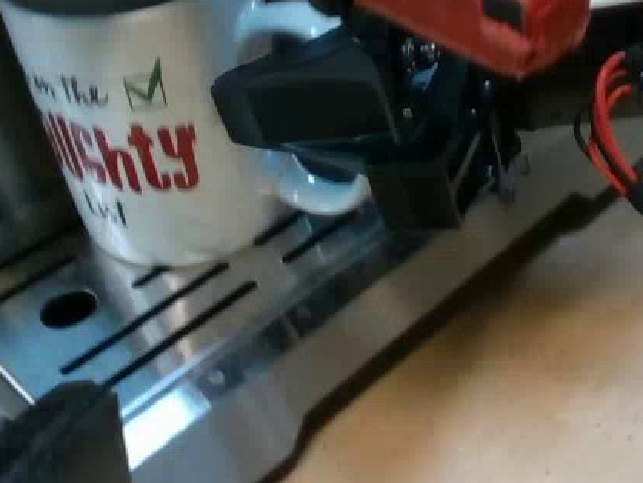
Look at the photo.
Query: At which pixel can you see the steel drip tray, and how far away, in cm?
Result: <176, 339>, 30.5 centimetres
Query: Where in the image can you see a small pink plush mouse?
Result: This image doesn't seem to have a small pink plush mouse in it.
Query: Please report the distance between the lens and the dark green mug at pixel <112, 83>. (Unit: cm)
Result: The camera can't see the dark green mug from here.
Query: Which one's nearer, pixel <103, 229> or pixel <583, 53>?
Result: pixel <583, 53>
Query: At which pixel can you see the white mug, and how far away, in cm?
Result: <128, 122>, 29.0 centimetres
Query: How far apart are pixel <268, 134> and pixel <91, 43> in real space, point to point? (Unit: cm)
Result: 5.7 centimetres
